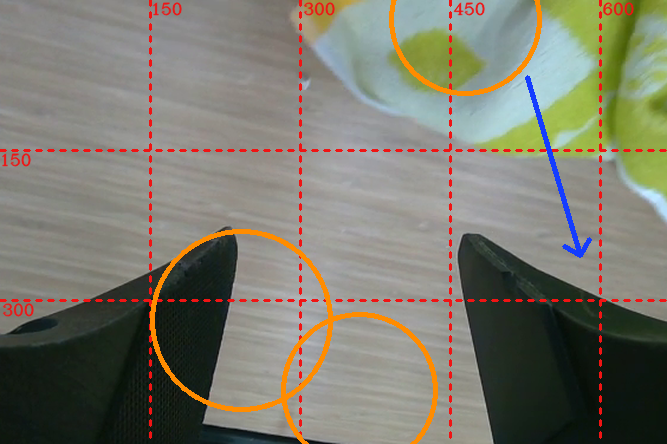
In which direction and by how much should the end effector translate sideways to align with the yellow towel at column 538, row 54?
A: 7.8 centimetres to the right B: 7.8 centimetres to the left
A: 7.8 centimetres to the right
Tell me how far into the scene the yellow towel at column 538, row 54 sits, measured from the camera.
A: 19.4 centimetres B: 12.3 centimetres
A: 19.4 centimetres
